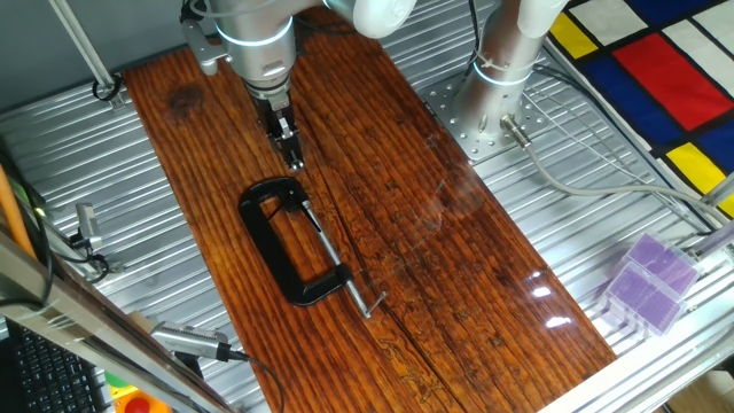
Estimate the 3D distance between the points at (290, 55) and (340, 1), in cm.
13.4
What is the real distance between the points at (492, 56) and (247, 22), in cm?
55.6
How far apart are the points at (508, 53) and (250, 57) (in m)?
0.532
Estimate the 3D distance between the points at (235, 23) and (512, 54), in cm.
57.1
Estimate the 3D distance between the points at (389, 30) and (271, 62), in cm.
17.0
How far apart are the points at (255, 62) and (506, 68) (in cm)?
54.5
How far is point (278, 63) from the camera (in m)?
0.728
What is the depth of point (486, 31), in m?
1.017
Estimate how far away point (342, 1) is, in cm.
63.3
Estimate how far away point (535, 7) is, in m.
0.892
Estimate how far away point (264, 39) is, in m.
0.679
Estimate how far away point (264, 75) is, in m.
0.736
